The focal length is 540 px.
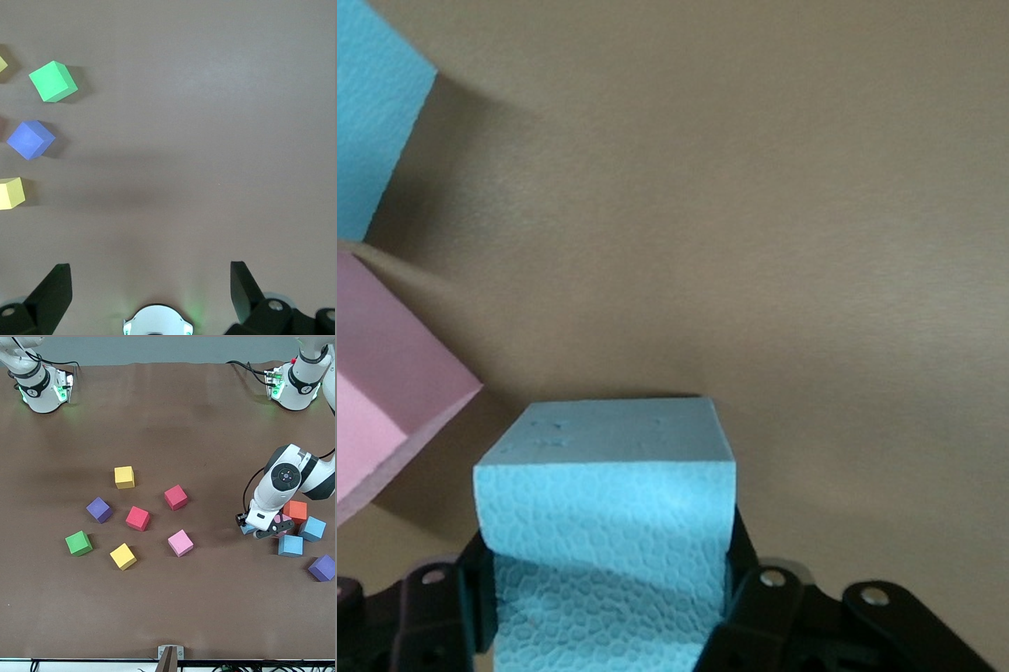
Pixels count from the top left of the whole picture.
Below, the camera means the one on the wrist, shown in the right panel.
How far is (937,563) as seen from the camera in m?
0.195

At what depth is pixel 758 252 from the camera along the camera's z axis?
17.9 centimetres

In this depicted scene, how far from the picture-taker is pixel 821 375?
185mm

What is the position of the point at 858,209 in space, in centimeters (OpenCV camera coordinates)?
(6.0, -4.1, 17.8)

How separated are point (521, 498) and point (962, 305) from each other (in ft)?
0.498

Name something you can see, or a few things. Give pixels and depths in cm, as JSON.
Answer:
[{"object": "light blue foam cube", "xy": [604, 540], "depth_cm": 12.8}]

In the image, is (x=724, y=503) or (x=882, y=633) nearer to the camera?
(x=882, y=633)

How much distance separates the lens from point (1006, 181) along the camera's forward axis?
17.9cm

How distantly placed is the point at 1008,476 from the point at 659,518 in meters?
0.136

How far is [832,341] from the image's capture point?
0.601 ft

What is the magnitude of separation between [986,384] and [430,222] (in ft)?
0.635

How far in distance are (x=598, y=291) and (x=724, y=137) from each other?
64mm

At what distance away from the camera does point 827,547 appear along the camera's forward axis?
0.193 m

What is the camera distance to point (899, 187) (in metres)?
0.178

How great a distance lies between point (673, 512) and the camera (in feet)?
0.419

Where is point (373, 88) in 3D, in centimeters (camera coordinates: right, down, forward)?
(-8.0, -6.6, 14.2)

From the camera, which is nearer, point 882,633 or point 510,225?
point 882,633

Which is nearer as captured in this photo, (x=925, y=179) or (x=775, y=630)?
(x=775, y=630)
